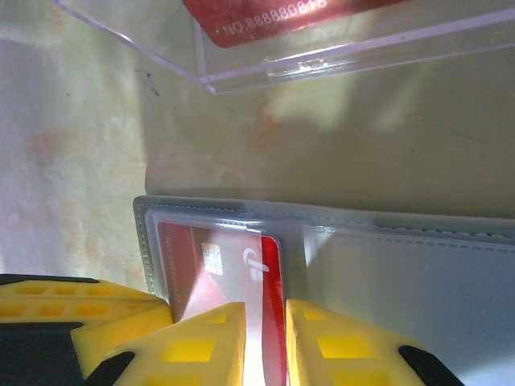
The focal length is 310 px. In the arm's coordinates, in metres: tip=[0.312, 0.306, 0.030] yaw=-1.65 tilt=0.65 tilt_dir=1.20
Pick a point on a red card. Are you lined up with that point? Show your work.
Red card: pixel (269, 261)
Where the gripper would land, going straight down: (273, 308)
Gap right in the picture: about 0.000 m
Gap up in the picture: about 0.016 m
Picture right, in the arm's axes = (cos(yaw), sin(yaw)) = (cos(-1.65), sin(-1.65)) = (-0.079, -0.997)
Picture up, in the arm's axes = (-sin(yaw), cos(yaw)) = (0.997, -0.079)
Move = gap right * picture right + gap up * picture up = 0.000 * (-0.079, -0.997) + 0.016 * (0.997, -0.079) = (0.016, -0.001) m
Goal = tip + move = (0.312, 0.306) + (0.016, -0.001) = (0.328, 0.305) m
Length of the move = sqrt(0.016^2 + (-0.001)^2) = 0.016 m
Lined up (within 0.02 m)? 0.016 < 0.02, so yes
